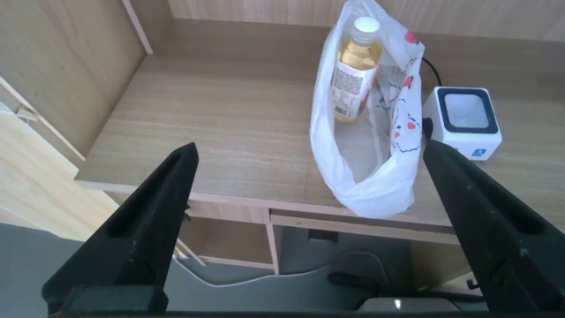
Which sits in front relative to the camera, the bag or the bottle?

the bottle

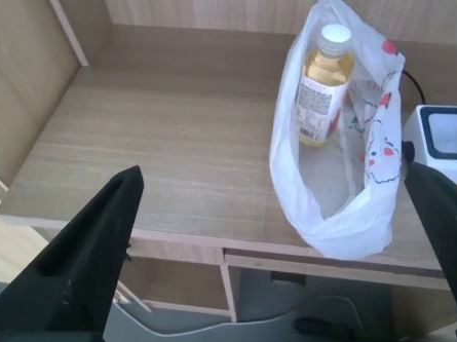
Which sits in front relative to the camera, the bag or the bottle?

the bottle

